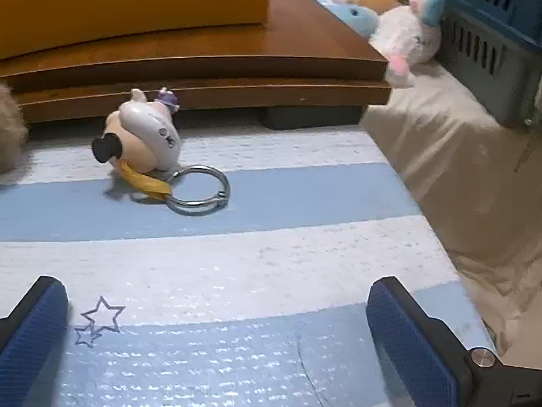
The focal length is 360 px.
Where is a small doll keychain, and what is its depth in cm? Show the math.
Pixel: (139, 142)
Edges: (115, 111), (229, 199)
Apparent size = sqrt((229 - 115)**2 + (199 - 111)**2) = 144 px
Real size ~ 6.1 cm
Depth = focal length * real size / apparent size = 360 * 6.1 / 144 = 15.2 cm
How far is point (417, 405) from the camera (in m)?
0.065
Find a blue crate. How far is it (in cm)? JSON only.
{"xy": [509, 24], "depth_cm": 36.9}
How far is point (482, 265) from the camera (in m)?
0.595
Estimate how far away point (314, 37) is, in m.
0.201
